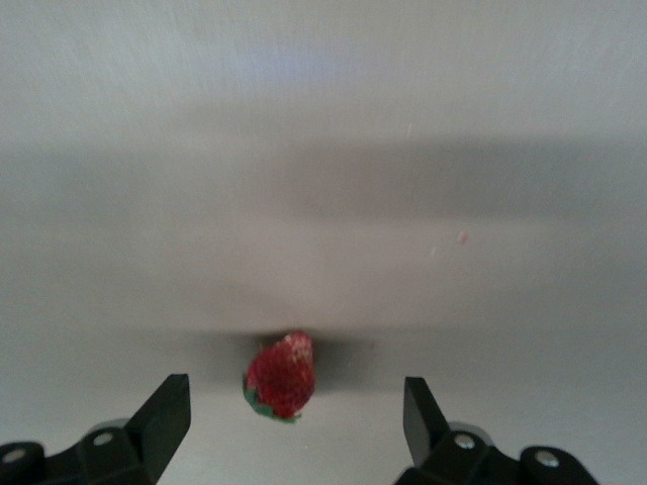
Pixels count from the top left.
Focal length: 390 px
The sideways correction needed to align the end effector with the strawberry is 0.3 inches left.
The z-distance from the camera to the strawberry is 6.4 inches.
